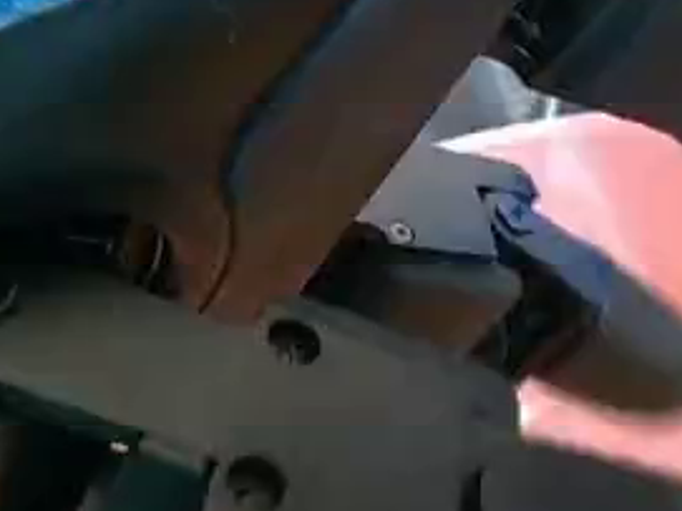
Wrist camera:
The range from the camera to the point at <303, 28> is 0.066 m.
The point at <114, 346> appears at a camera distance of 0.067 m.
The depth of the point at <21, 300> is 0.066 m.
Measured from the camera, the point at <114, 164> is 0.066 m away.
